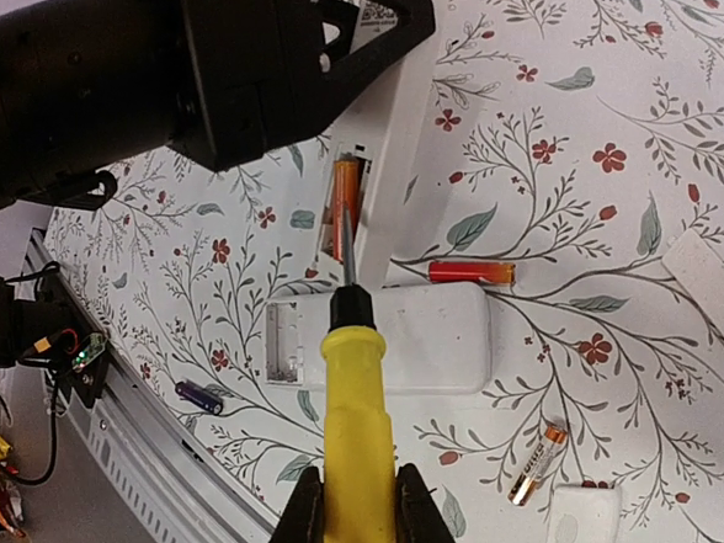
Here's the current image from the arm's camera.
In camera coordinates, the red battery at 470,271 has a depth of 201 mm.
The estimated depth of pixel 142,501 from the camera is 299 mm.
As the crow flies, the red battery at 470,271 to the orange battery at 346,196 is 74 mm.
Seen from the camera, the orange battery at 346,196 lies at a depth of 169 mm.
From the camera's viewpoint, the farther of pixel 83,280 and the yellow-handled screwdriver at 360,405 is pixel 83,280.
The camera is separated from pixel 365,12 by 155 mm.
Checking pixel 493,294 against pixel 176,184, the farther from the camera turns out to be pixel 176,184.
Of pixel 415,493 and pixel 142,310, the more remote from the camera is pixel 142,310.
